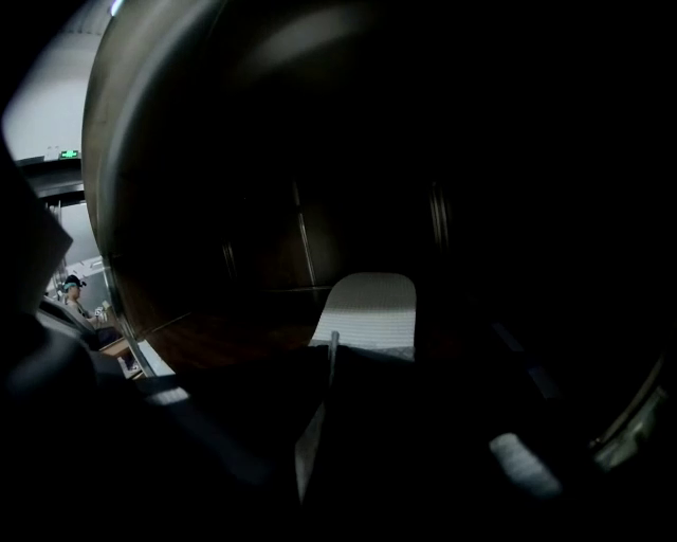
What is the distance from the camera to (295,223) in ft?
1.494

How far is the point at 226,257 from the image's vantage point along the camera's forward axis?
0.560 m

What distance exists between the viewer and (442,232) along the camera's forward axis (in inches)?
13.78

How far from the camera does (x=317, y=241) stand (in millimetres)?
450

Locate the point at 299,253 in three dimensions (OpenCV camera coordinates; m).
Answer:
(-0.110, -0.042, 0.474)

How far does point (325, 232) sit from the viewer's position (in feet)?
1.438

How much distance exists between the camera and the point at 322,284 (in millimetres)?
474

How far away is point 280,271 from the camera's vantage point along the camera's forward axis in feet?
1.660

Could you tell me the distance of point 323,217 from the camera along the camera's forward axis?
1.412 feet

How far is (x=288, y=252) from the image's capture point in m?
0.484

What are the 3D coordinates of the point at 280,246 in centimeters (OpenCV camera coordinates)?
(-17.5, -6.7, 48.6)
